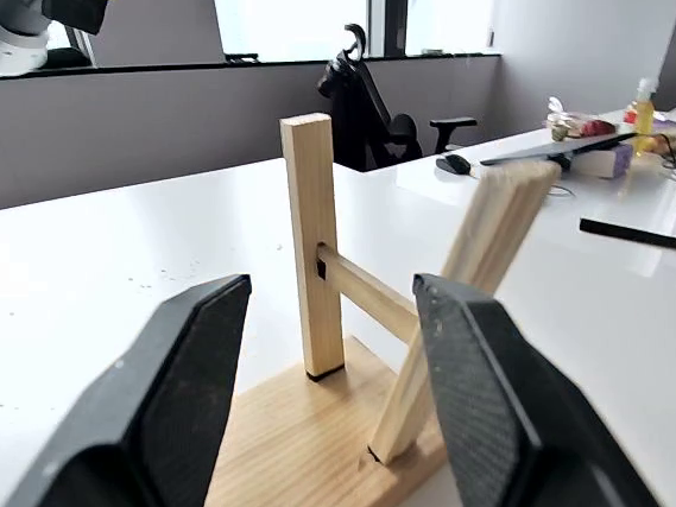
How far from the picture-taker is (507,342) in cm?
6.4

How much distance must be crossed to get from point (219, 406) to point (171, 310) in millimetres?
23

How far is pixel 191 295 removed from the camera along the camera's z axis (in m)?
0.082

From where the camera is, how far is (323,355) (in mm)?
308

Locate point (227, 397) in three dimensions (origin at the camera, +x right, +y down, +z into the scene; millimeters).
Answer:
(-26, 34, 84)

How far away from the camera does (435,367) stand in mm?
86

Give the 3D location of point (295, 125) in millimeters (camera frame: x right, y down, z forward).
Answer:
(-25, -75, 216)

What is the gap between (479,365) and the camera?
6.2cm

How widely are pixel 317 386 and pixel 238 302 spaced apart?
0.245 metres

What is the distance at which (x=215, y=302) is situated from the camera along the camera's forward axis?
0.080m

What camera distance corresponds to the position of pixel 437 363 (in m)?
0.084

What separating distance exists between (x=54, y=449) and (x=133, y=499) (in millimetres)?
14

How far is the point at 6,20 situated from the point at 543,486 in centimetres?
40.7

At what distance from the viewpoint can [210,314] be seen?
3.01 inches

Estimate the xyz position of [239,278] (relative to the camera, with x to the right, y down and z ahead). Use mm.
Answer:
(-26, 7, 97)

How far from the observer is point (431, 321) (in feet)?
0.291
